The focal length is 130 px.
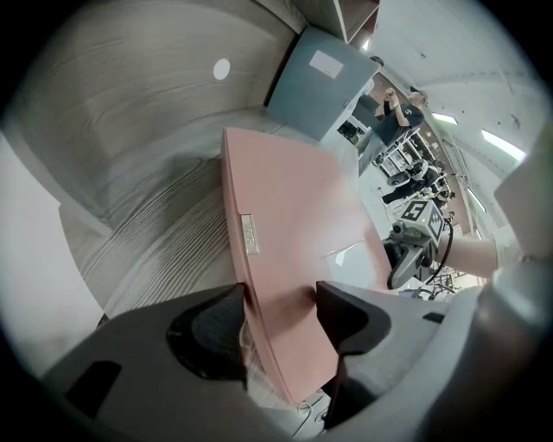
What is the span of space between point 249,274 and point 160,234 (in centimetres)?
11.6

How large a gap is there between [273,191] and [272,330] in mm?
118

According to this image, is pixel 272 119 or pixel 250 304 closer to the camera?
pixel 250 304

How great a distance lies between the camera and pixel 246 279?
107 millimetres

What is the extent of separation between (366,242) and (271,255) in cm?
15.6

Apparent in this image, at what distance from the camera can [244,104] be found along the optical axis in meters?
0.33

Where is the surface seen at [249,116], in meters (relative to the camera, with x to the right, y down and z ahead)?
(-0.083, -0.300, 0.320)

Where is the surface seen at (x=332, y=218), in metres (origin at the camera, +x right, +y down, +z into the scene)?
(0.059, 0.000, 0.136)

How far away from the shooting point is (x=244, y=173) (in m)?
0.12

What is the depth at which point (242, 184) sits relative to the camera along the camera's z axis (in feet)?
0.39

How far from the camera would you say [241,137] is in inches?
5.53

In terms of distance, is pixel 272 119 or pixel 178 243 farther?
pixel 272 119

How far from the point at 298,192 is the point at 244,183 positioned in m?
0.06

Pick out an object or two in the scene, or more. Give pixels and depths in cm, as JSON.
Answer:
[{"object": "pink box", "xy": [294, 225], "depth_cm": 11.8}]

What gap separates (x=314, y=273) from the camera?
10.9 cm

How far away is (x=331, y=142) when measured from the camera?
0.50 m

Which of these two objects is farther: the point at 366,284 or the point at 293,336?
the point at 366,284

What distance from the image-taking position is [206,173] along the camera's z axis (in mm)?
182
